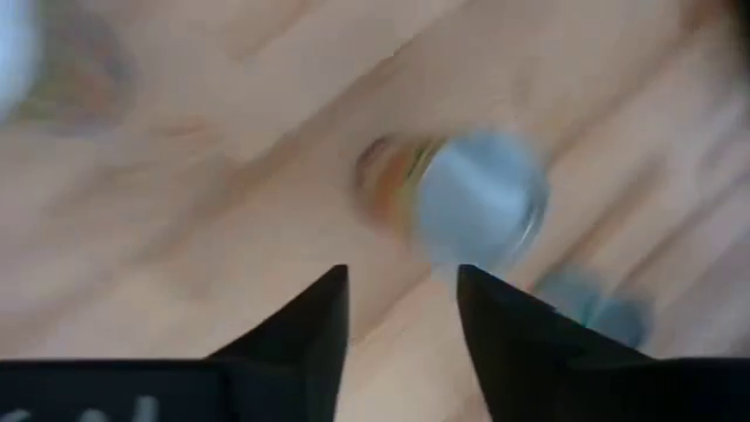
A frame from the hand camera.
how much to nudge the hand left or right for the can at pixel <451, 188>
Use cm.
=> right 4.4 centimetres
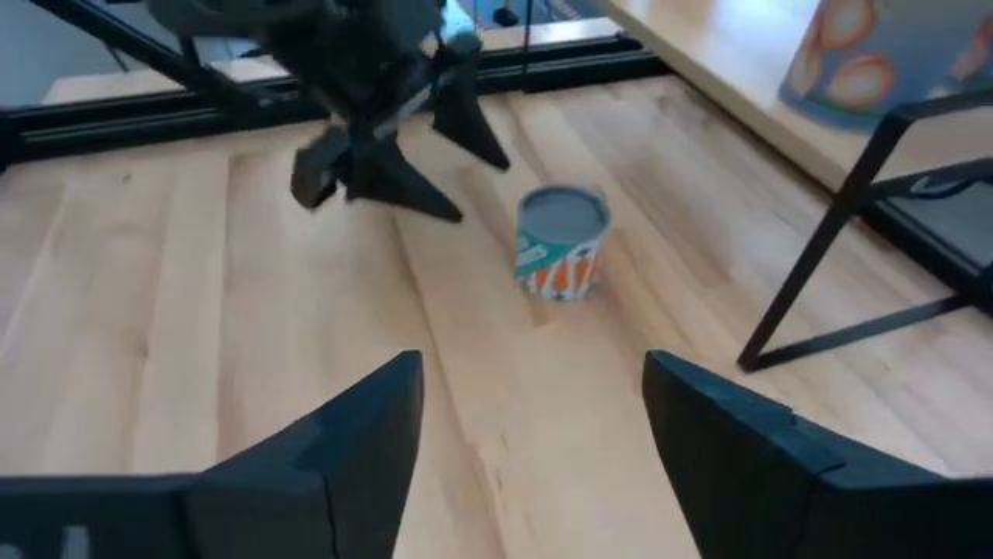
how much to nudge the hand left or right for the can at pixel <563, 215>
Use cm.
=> right 3.7 centimetres
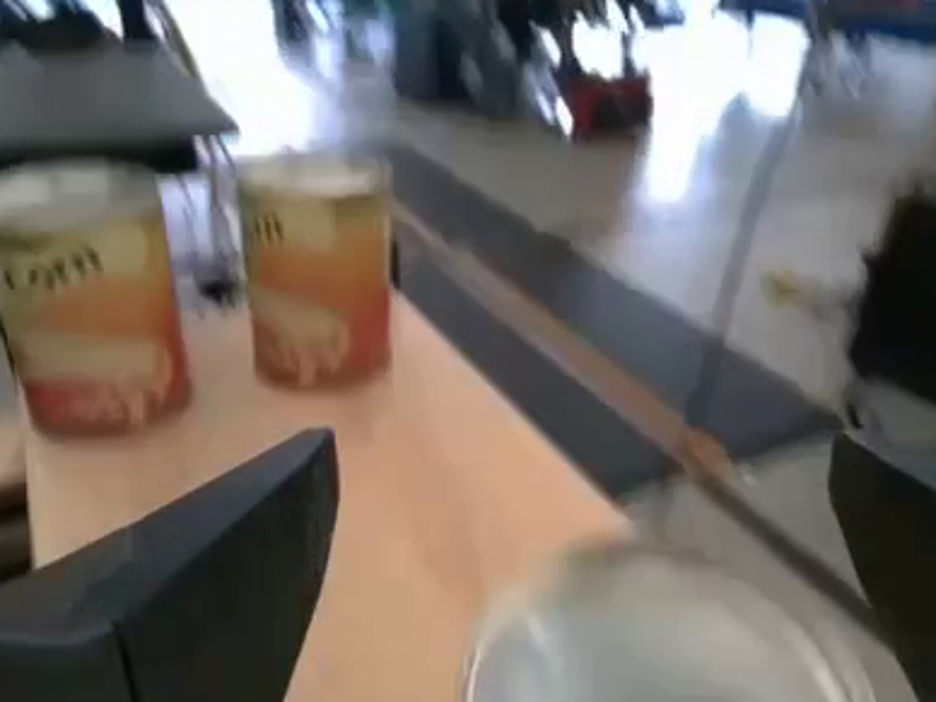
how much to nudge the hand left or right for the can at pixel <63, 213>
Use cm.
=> left 17.9 centimetres
